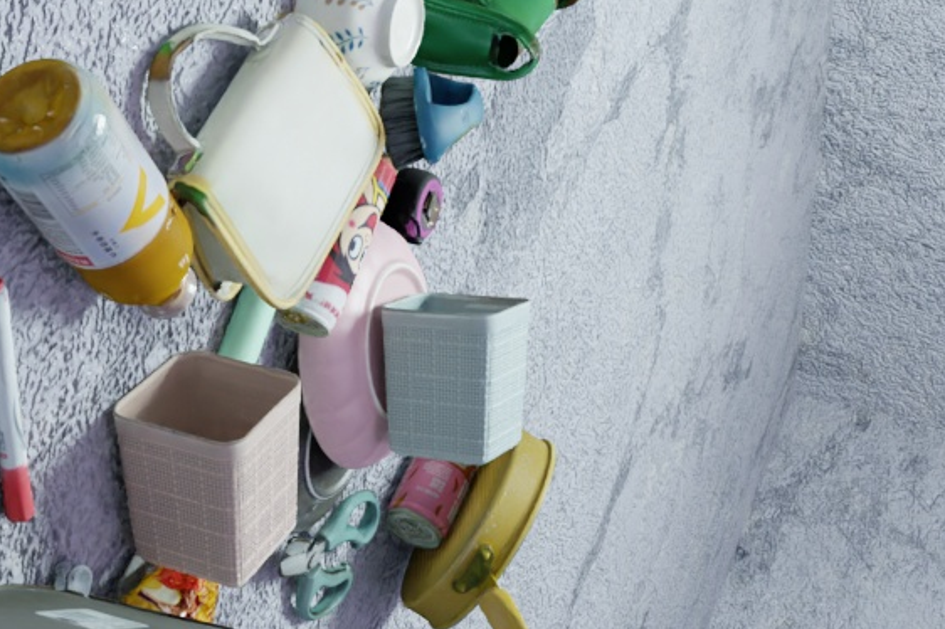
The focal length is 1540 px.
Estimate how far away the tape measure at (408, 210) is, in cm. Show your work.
Endpoints: (430, 171), (405, 240)
True size: about 5.8 cm
Size in pixels = sqrt((430 - 405)^2 + (240 - 171)^2) = 73 px
Depth = focal length * true size / size in pixels = 1540 * 5.8 / 73 = 122.4 cm
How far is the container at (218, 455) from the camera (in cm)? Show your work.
Endpoints: (206, 350), (206, 579)
True size: about 14.0 cm
Size in pixels = 579 - 350 = 229 px
Depth = focal length * true size / size in pixels = 1540 * 14.0 / 229 = 94.1 cm
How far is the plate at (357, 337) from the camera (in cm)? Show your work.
Endpoints: (386, 224), (336, 465)
True size: about 18.5 cm
Size in pixels = sqrt((386 - 336)^2 + (465 - 224)^2) = 246 px
Depth = focal length * true size / size in pixels = 1540 * 18.5 / 246 = 115.8 cm
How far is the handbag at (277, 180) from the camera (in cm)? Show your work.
Endpoints: (287, 13), (285, 309)
True size: about 18.1 cm
Size in pixels = sqrt((287 - 285)^2 + (309 - 13)^2) = 296 px
Depth = focal length * true size / size in pixels = 1540 * 18.1 / 296 = 94.2 cm
